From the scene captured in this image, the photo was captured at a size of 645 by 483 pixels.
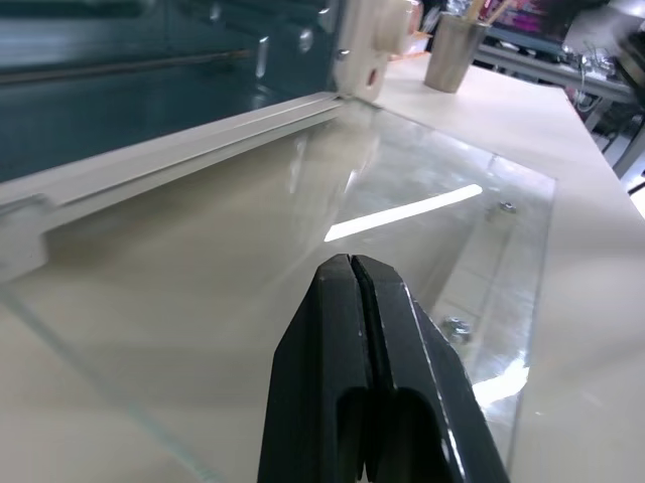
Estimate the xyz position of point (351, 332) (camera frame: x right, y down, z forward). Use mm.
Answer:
(5, 15, 66)

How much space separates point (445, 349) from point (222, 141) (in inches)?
6.60

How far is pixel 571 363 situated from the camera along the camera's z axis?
0.178 m

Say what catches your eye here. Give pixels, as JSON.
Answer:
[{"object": "glass", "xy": [423, 191]}]

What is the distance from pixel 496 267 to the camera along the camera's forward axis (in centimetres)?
21.6

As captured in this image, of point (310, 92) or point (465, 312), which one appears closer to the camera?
point (465, 312)

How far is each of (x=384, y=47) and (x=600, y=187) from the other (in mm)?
248

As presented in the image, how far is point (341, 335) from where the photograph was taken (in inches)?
2.56

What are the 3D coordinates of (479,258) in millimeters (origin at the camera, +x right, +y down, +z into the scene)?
(87, 9, 220)

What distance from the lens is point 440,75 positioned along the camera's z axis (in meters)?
0.547

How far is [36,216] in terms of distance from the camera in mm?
130

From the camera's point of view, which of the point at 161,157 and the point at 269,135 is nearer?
the point at 161,157

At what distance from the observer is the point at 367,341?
0.212 feet

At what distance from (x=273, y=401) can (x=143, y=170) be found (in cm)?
13.1

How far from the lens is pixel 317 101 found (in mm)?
293

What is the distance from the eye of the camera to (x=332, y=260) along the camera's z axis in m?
0.091

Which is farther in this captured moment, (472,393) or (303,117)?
(303,117)

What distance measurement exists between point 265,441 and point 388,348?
0.077 ft
